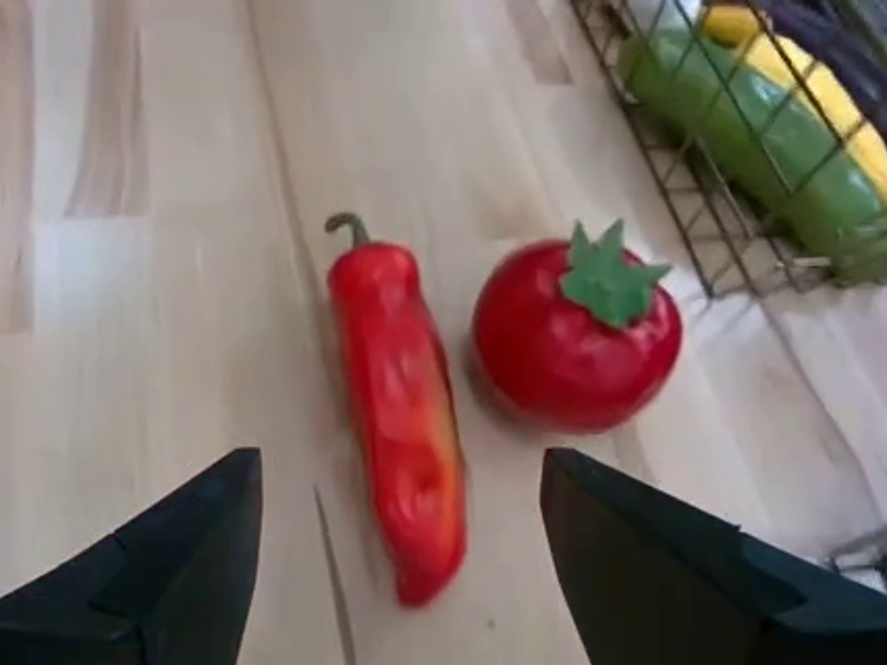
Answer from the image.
A bar sliding in from the left side of the image would reach which one last, the tomato @ column 578, row 323 or the long red pepper @ column 393, row 354?
Answer:
the tomato
Does a tool sliding straight from the tomato @ column 578, row 323 to the long red pepper @ column 393, row 354 move toward the image's left edge?
Answer:
yes
